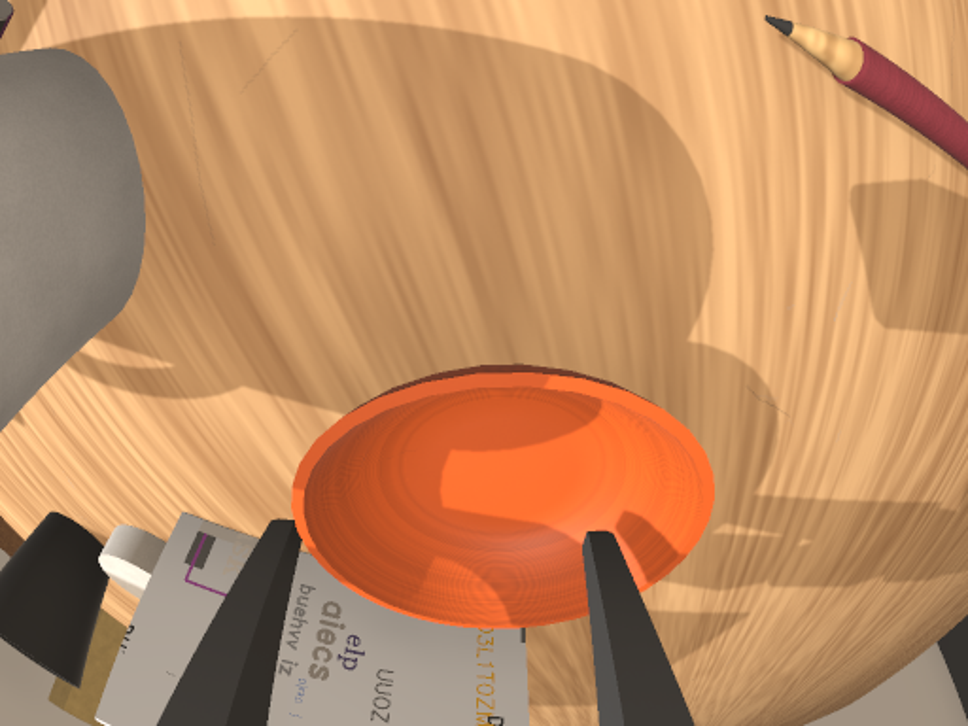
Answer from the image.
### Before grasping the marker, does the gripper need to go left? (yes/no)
No.

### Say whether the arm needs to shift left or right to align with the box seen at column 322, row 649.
Measured against the claw, the box lies left.

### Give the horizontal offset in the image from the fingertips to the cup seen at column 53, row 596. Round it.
Laterally, the cup seen at column 53, row 596 lies away from the gripper tips by 20 cm left.

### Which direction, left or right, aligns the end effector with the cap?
Relative to the end effector, the cap falls on the left.

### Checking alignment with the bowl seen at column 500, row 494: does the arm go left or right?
Measured against the claw, the bowl lies right.

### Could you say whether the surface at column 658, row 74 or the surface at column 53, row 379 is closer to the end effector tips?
Checking the surface at column 658, row 74 against the surface at column 53, row 379, the one nearer my gripper is the surface at column 658, row 74.

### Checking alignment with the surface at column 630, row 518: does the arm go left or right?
Relative to the gripper, the surface at column 630, row 518 is on the right.

